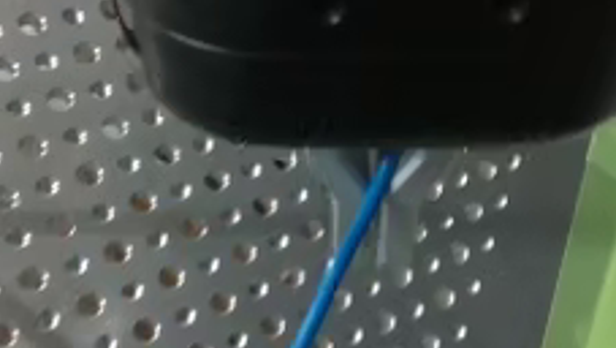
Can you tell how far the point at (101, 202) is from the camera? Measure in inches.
11.0 inches
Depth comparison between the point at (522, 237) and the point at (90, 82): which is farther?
the point at (522, 237)
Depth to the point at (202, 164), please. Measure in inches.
11.7 inches
